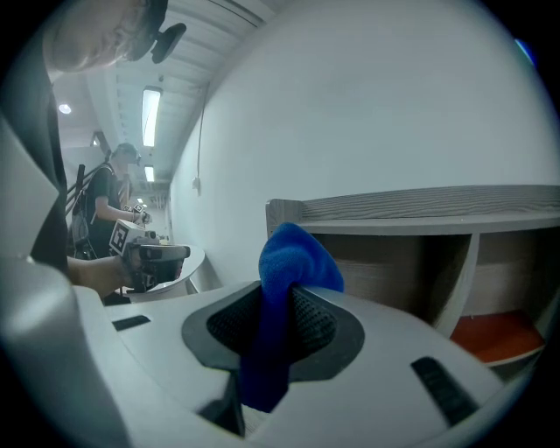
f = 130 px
Point 231,273 — depth?
(1) 1.460 m (2) 0.739 m
(2) 0.739 m

At what distance from the camera does point 323,158 appear?
(1) 0.096 m (2) 0.174 m (3) 0.316 m (4) 0.053 m
(3) 0.316 m

From where this photo was taken, how far away is point 360,157?
(1) 0.653 m (2) 0.254 m (3) 1.046 m (4) 0.407 m
(2) 0.254 m

When you look at this picture and think about how far things are from the camera, which would you say is nearer, point 333,220 or point 193,283?
(1) point 193,283 (2) point 333,220
(2) point 333,220

I'm wondering how far point 323,158 is from point 346,287.
(1) 1.390 m (2) 2.825 m (3) 0.684 m (4) 0.337 m
(4) 0.337 m

I want to know how far point 216,225 is from the camera.
(1) 0.442 m (2) 0.823 m (3) 0.238 m
(2) 0.823 m

What's the camera's distance to point 346,287?
(1) 0.156 m (2) 0.294 m
(2) 0.294 m

